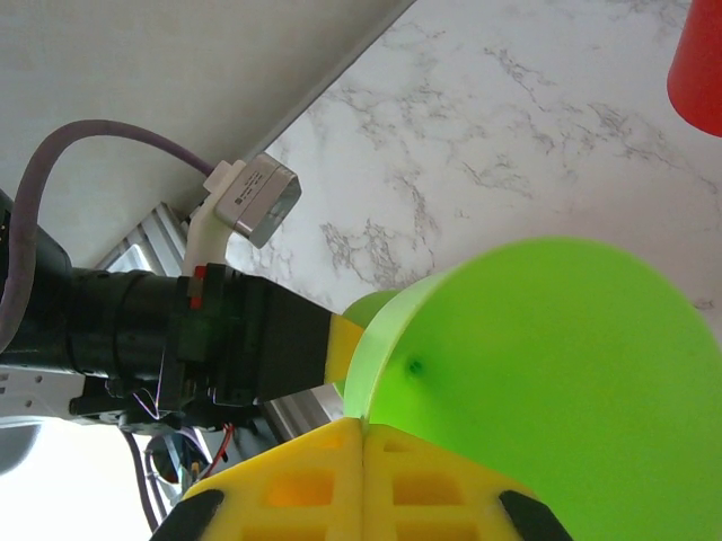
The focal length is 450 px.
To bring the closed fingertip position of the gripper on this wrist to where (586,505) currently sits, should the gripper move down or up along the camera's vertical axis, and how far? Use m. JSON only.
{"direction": "down", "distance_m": 0.033}

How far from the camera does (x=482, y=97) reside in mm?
460

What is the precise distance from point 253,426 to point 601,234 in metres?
0.353

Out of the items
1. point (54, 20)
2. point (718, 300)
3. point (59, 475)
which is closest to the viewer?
point (718, 300)

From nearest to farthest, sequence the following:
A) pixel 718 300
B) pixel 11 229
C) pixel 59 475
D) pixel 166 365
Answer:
pixel 11 229 < pixel 166 365 < pixel 718 300 < pixel 59 475

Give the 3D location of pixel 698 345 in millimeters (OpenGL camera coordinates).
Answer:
(89, -19, -116)

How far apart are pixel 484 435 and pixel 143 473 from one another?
41.9 centimetres

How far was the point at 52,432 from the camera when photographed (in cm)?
55.5

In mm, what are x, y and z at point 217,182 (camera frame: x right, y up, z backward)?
(-76, 49, -234)

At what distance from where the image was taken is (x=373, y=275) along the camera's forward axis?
436mm

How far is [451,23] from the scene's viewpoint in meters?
0.518

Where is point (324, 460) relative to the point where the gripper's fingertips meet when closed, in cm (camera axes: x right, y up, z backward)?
(-0.7, 0.5, 1.9)

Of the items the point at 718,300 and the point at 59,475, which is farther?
the point at 59,475

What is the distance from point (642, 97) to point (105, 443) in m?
0.659

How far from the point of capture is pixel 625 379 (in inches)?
5.10

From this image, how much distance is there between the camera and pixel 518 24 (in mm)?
476

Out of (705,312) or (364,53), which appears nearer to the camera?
(705,312)

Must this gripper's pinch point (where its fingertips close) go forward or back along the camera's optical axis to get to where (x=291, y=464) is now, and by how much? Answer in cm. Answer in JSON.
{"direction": "back", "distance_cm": 2.1}

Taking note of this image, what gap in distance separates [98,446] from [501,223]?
51.0 cm

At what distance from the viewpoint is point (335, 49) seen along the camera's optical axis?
62.5cm

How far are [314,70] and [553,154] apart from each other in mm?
378

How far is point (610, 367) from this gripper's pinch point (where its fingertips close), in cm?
8.4

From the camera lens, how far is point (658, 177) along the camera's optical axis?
0.356m

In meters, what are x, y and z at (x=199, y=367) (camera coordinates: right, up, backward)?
(-0.074, -0.043, -0.203)

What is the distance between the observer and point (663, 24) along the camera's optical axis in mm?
403

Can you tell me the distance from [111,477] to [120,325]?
0.376 m

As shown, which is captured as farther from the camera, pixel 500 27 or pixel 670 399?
pixel 500 27
